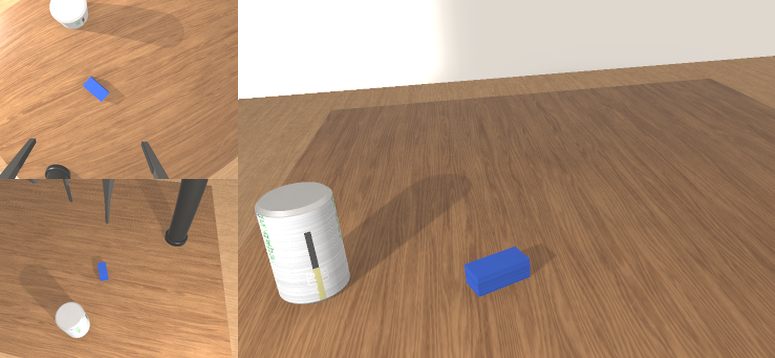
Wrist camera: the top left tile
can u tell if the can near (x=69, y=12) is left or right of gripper left
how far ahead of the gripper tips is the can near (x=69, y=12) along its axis roughly 19.3 centimeters
